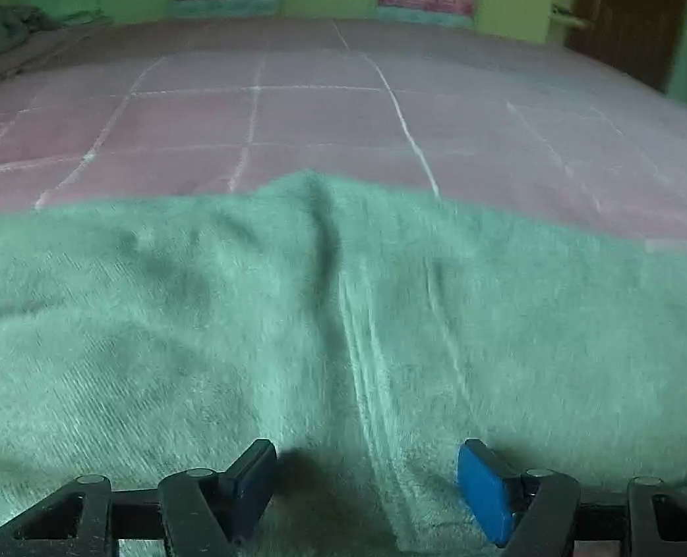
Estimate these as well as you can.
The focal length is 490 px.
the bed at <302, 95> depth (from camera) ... 49.7 cm
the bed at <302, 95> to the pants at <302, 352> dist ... 38.6 cm
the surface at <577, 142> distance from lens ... 46.6 cm
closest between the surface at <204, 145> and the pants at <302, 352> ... the pants at <302, 352>
